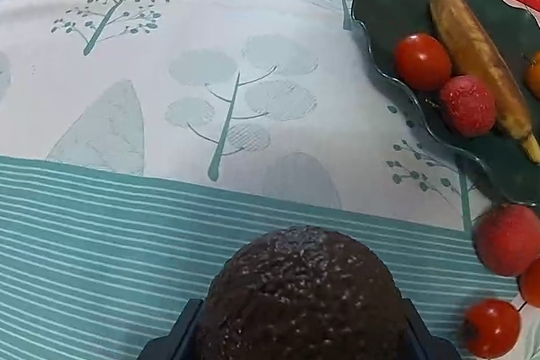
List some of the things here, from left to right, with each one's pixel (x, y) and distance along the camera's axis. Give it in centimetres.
- red cherry tomato: [421, 62], 16.4 cm
- red lychee: [469, 109], 15.7 cm
- red cherry tomato: [492, 327], 12.4 cm

